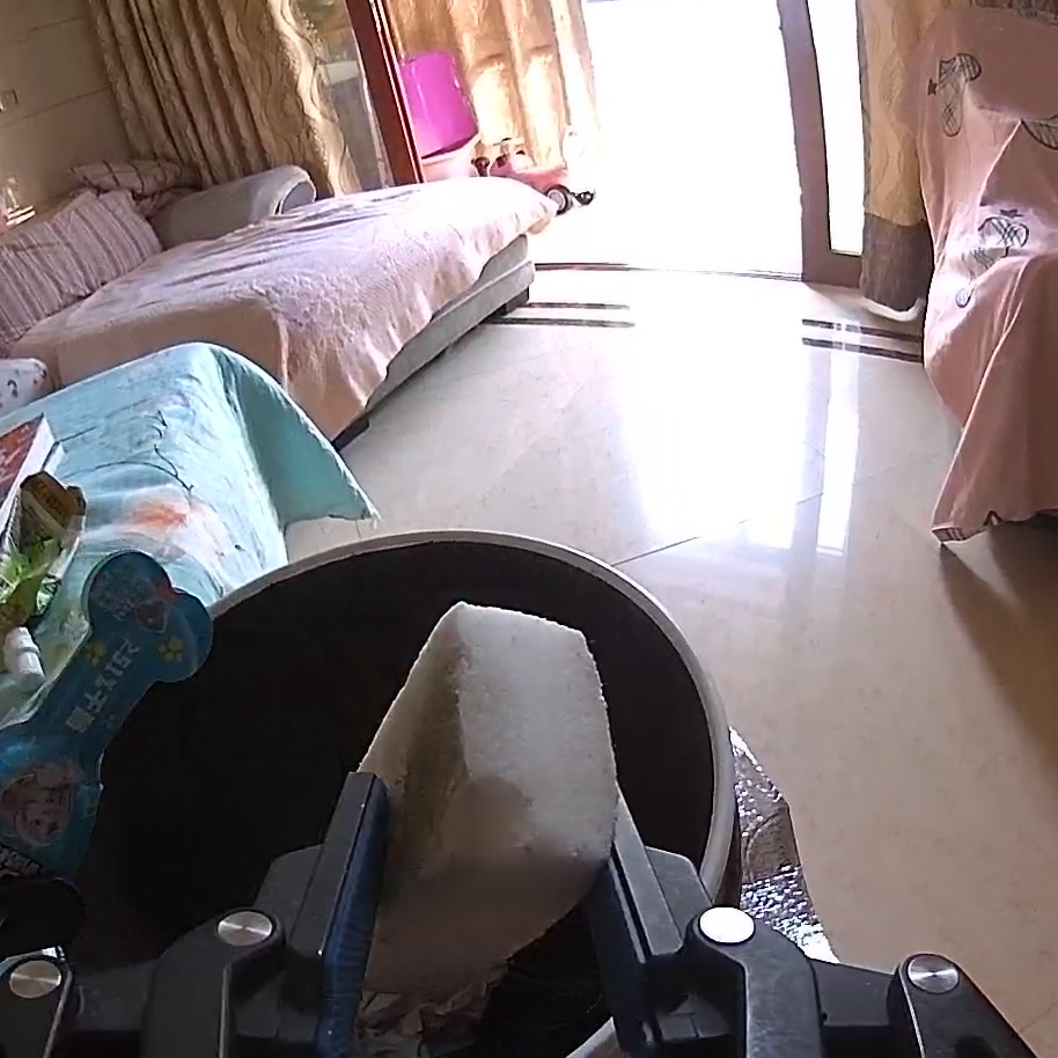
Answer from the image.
(1) Which object has the greater depth, the round dark trash bin or the white foam block? Answer in a sentence.
Solution: Of the round dark trash bin and the white foam block, the more distant from the viewpoint is the round dark trash bin.
(2) To grasp the white foam block, what opening width is needed? Answer in a sentence.
Solution: The real-world width of the white foam block is close to 36 millimetres.
(3) Distance from the round dark trash bin at (226, 768) to the white foam block at (490, 752)? Answer in a sentence.
Solution: The segment joining the white foam block at (490, 752) and the round dark trash bin at (226, 768) has a length of 191 millimetres.
